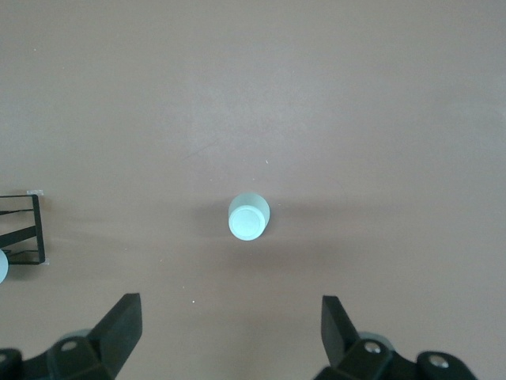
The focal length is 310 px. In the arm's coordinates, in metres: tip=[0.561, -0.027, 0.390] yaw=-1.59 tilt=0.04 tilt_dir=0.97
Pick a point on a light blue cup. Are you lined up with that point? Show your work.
Light blue cup: at (248, 210)
Where the gripper would land: (253, 211)
Gap right in the image ≈ -0.007 m
Gap up in the image ≈ 0.002 m
Image right, in the arm's axes = (cos(yaw), sin(yaw)) = (cos(-1.59), sin(-1.59)) = (-0.019, -1.000)
Image up, in the arm's axes = (-sin(yaw), cos(yaw)) = (1.000, -0.019)
Move = gap right × image right + gap up × image up = -0.007 × (-0.019, -1.000) + 0.002 × (1.000, -0.019) = (0.002, 0.007) m
Target = tip + move = (0.561, -0.027) + (0.002, 0.007) = (0.563, -0.020) m
Distance to move = √(0.002² + 0.007²) = 0.007 m
Lined up (within 0.02 m)? 0.007 < 0.02, so yes
